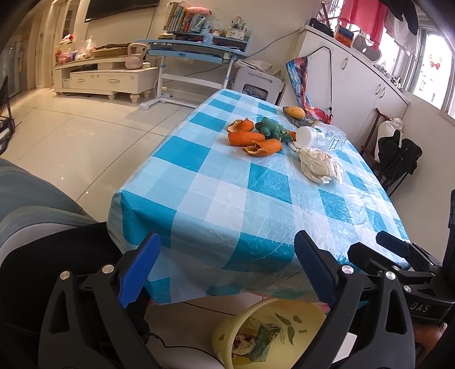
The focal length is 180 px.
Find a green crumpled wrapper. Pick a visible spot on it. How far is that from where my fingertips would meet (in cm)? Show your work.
Where the fingertips would meet: at (226, 230), depth: about 13.1 cm
Green crumpled wrapper: at (270, 128), depth: about 28.7 cm
Ahead = object depth - fingertip depth = 28.7 - 13.1 = 15.6 cm
Right of the fingertips: about 7.7 cm
Down from the fingertips: about -13.3 cm
Total distance = sqrt(ahead^2 + right^2 + down^2) = sqrt(15.6^2 + 7.7^2 + (-13.3)^2) = 21.9 cm
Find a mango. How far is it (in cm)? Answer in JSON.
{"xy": [295, 112], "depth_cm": 44.2}
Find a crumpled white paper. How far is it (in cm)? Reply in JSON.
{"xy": [320, 165], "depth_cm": 23.3}
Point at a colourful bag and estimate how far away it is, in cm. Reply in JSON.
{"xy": [301, 82], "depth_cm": 102.0}
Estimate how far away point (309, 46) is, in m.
0.860
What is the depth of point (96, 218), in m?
0.511
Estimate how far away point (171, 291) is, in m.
0.193
